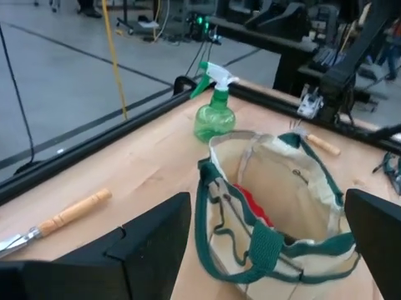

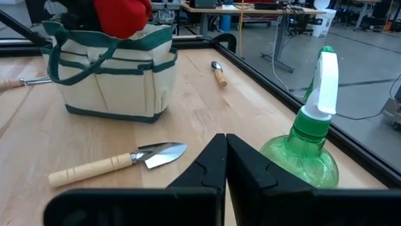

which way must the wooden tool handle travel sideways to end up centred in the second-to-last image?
right
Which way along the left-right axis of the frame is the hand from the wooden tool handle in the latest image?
right
